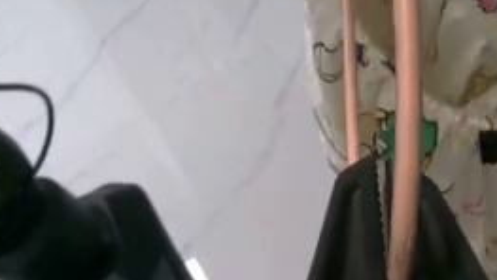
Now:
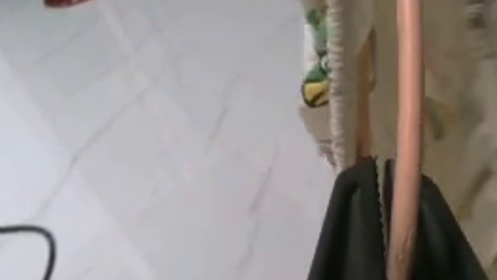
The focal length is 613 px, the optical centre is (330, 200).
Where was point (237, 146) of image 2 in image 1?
[266, 39]
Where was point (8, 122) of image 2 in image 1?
[38, 0]
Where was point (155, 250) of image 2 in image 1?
[180, 138]
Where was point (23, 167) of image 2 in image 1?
[53, 48]
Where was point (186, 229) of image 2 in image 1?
[210, 119]
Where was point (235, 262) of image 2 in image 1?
[257, 154]
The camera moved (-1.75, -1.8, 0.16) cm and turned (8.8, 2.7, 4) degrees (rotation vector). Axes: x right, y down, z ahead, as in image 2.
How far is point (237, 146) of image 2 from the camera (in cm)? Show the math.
Match in image 1: (266, 39)
Lens distortion: small
Without the rotation = (266, 39) rotated by (-8.8, -2.7, -4) degrees = (231, 141)
Shift in x = 231 − 237 = -6 px, too small to triangulate
Depth ≈ 185.6 cm
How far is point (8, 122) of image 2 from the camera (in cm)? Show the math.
Match in image 1: (38, 0)
Lens distortion: small
Without the rotation = (38, 0) rotated by (-8.8, -2.7, -4) degrees = (3, 118)
Shift in x = 3 − 8 = -5 px, too small to triangulate
Depth ≈ 228.2 cm
